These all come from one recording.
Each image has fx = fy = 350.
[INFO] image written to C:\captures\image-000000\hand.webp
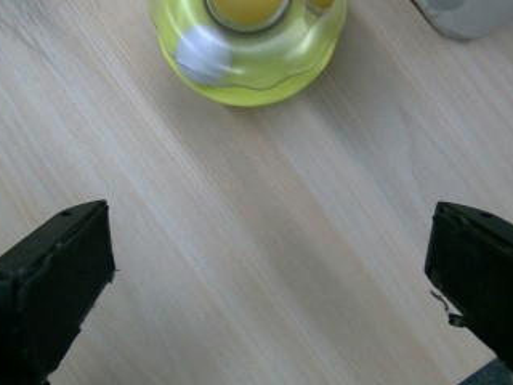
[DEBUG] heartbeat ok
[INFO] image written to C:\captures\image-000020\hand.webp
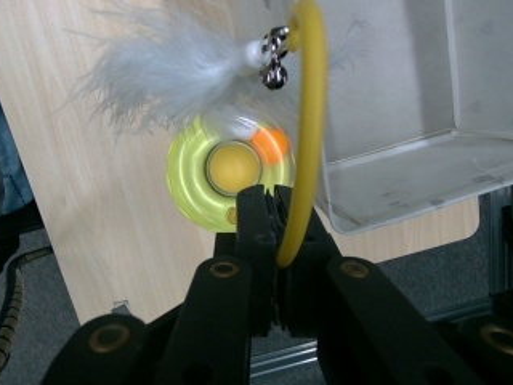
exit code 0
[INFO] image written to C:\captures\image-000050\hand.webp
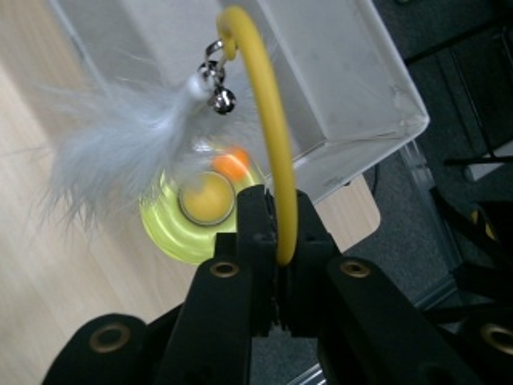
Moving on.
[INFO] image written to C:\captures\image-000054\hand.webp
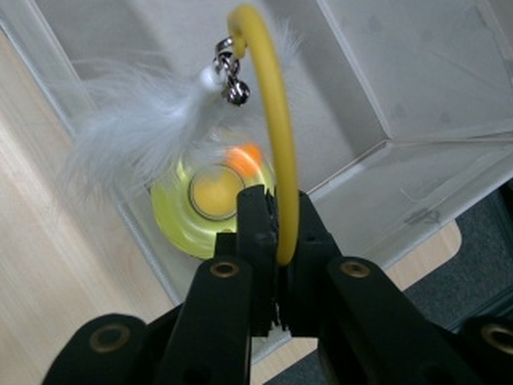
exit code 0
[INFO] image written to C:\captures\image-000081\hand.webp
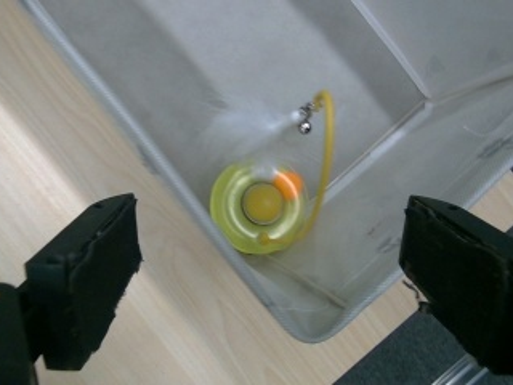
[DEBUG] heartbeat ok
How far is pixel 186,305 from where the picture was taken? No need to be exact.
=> 349 millimeters
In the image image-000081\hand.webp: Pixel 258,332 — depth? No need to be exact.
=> 358 millimeters
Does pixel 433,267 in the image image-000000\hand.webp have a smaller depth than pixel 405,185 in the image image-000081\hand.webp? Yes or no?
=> yes
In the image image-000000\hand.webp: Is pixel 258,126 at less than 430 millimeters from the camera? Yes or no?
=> yes
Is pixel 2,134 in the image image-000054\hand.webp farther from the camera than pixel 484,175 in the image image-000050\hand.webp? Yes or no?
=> no
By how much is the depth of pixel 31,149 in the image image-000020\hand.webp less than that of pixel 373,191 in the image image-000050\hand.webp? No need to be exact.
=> 901 millimeters
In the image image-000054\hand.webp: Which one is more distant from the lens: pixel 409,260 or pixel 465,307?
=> pixel 465,307
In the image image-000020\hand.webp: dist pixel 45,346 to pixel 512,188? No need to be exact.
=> 1734 millimeters
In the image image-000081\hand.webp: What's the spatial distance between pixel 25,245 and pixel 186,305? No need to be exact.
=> 170 millimeters
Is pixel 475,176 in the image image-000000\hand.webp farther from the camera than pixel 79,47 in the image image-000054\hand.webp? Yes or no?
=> no
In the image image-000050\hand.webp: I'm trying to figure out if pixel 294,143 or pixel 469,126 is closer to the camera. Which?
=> pixel 294,143
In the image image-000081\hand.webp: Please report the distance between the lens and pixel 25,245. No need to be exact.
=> 328 millimeters
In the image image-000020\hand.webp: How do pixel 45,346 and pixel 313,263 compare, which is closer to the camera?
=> pixel 313,263
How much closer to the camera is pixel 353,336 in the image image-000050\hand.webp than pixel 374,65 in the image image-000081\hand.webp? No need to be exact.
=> 317 millimeters
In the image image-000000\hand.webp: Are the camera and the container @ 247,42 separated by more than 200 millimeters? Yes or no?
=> no
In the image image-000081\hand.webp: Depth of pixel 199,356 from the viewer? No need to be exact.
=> 349 millimeters
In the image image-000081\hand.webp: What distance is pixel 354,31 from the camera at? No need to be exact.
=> 377 millimeters
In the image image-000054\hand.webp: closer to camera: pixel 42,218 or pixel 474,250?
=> pixel 42,218
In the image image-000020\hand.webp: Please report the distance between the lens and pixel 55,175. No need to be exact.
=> 420 millimeters
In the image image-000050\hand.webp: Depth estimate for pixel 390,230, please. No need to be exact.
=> 1336 millimeters
